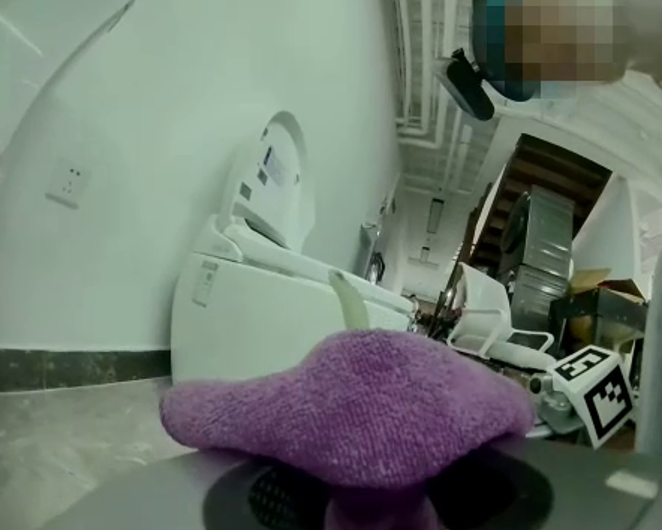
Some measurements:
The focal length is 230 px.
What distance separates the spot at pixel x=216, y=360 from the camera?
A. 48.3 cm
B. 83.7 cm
A.
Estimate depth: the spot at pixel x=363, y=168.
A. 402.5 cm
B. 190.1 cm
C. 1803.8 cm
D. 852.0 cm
B.
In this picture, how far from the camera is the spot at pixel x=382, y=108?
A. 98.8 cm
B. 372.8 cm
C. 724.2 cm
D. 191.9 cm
D.
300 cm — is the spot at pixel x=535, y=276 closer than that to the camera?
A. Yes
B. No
A.
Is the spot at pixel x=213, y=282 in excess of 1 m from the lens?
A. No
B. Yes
A.
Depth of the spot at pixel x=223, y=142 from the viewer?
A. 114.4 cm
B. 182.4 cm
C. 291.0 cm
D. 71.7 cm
D.
